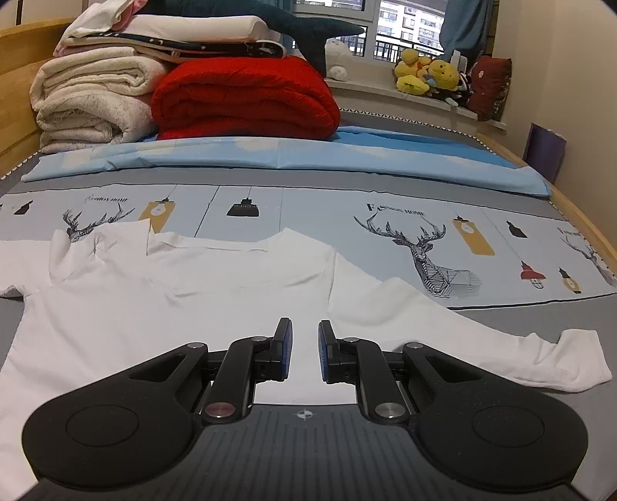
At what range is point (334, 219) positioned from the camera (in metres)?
0.507

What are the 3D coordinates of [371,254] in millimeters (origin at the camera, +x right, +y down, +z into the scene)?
(102, -8, 440)

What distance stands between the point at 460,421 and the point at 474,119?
1.588 m

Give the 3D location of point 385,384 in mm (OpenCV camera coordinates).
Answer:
(20, 32, 67)

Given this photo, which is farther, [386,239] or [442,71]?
[442,71]

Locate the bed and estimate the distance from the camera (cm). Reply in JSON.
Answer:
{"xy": [270, 200], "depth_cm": 54.2}

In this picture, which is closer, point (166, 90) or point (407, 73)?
point (166, 90)

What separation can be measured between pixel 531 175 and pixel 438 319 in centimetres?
84.6

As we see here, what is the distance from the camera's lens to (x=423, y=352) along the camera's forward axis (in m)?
0.084

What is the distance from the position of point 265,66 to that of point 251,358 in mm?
834

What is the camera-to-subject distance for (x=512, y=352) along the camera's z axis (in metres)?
0.280

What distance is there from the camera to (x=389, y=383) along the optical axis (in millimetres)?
68

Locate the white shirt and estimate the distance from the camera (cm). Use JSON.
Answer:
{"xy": [174, 308], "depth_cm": 32.2}

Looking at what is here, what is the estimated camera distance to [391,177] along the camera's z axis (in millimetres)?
679

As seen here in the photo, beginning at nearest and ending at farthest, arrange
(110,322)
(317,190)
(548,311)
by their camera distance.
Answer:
(110,322) < (548,311) < (317,190)

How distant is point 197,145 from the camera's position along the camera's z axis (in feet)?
2.302

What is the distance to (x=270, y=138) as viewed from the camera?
75.6 centimetres

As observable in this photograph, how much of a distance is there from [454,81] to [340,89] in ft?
2.004

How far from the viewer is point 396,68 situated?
1.220 meters
